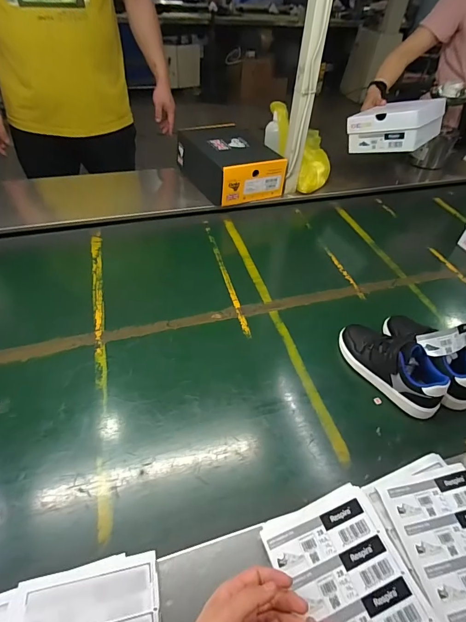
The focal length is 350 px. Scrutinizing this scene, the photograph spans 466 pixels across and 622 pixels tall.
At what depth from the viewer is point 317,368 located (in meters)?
0.647

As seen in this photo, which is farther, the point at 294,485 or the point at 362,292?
the point at 362,292

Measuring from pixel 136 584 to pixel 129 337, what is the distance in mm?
393

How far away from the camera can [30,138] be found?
1.189 m

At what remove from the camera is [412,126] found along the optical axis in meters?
0.884

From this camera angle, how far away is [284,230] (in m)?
1.154

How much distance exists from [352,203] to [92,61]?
945 millimetres

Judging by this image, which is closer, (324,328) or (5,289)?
(324,328)

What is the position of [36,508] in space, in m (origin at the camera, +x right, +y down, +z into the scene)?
(-0.259, 0.261, 0.461)

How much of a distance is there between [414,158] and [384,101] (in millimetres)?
264

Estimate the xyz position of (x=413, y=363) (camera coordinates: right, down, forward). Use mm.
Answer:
(313, 91, 605)

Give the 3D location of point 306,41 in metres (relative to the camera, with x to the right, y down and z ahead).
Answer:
(0.168, -0.611, 0.792)

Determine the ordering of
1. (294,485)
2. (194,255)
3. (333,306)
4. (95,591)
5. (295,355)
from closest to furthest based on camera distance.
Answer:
(95,591) → (294,485) → (295,355) → (333,306) → (194,255)

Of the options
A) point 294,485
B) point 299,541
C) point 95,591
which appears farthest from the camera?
point 294,485

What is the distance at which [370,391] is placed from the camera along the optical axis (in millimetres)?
615

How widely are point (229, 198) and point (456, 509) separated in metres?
0.812

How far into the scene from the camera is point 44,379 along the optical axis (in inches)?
23.52

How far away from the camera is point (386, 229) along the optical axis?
1.292m

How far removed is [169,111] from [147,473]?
1216mm

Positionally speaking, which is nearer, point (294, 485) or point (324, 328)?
point (294, 485)

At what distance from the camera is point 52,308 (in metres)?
1.567

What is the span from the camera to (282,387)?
60.4 cm

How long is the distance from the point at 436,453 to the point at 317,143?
0.937 m
